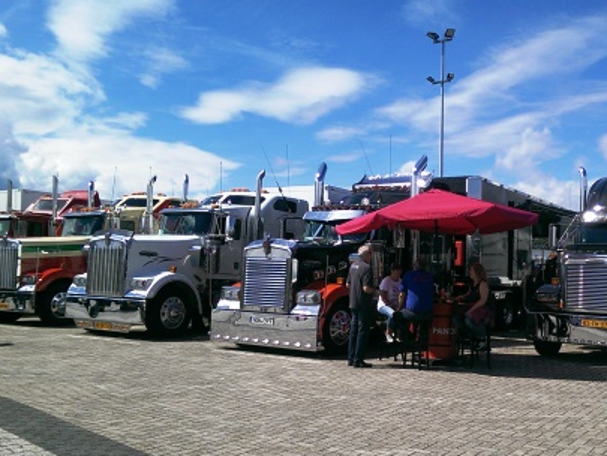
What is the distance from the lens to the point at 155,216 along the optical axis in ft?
57.7

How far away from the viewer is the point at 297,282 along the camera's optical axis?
12.4 m

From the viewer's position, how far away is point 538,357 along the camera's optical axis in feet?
40.2

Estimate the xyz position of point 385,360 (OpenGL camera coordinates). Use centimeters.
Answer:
(137, -221, -1189)

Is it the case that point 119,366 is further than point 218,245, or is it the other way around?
point 218,245

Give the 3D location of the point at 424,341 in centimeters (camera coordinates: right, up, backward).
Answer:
(187, -175, -1098)

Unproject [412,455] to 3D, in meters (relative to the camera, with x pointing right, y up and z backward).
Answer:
(0.91, -1.89, -5.93)

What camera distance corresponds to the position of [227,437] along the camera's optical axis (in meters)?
6.61

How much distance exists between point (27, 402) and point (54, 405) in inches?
13.4

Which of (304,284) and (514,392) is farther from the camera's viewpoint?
(304,284)

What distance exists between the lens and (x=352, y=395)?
8.62 metres

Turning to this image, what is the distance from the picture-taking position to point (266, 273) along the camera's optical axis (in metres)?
12.7

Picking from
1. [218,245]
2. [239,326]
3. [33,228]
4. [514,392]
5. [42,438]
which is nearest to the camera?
[42,438]

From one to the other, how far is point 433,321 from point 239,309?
3.58m

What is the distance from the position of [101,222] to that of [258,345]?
695 cm

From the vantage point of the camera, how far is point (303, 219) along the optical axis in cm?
1476

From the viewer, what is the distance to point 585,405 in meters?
8.04

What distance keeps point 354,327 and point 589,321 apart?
12.3 feet

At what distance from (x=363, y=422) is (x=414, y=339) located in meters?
4.25

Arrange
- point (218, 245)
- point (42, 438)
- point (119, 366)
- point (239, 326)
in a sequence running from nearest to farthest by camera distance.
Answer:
1. point (42, 438)
2. point (119, 366)
3. point (239, 326)
4. point (218, 245)

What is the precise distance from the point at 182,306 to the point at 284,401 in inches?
278

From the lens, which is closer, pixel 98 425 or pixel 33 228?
pixel 98 425

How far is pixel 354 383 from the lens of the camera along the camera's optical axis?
31.2 feet
